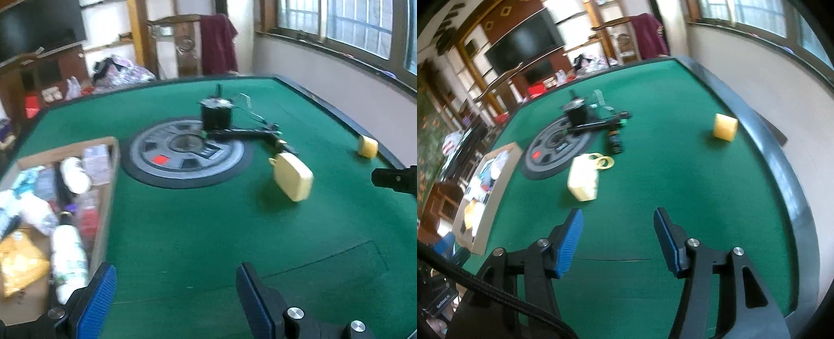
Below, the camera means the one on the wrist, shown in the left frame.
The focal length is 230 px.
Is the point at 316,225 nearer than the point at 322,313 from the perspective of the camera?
No

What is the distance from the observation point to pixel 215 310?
0.586 ft

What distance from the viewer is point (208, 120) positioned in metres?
0.410

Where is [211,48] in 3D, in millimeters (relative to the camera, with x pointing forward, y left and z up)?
(1205, -37, 700)

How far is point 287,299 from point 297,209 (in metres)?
0.122

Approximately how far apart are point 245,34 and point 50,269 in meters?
2.162

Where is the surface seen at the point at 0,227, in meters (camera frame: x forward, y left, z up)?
(0.209, 0.273, -0.065)

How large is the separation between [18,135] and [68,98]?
1378 mm

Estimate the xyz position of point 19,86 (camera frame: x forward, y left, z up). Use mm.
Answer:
(705, 773, 403)

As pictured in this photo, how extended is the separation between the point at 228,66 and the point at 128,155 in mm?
1097

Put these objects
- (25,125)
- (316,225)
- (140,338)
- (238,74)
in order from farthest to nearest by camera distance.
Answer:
(238,74) > (25,125) > (316,225) > (140,338)

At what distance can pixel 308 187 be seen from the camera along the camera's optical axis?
0.271 meters

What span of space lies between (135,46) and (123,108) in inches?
67.74

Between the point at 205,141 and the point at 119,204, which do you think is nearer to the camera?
the point at 119,204

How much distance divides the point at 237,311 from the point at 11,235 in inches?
10.32

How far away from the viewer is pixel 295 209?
0.279m

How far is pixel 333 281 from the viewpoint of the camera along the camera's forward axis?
7.84 inches

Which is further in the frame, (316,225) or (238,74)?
(238,74)

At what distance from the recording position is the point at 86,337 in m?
0.056

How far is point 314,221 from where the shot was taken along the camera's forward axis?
264 mm

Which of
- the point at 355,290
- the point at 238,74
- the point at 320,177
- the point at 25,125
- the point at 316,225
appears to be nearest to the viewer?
the point at 355,290

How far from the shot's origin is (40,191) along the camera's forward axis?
0.254m

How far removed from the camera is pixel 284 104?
57.2 cm
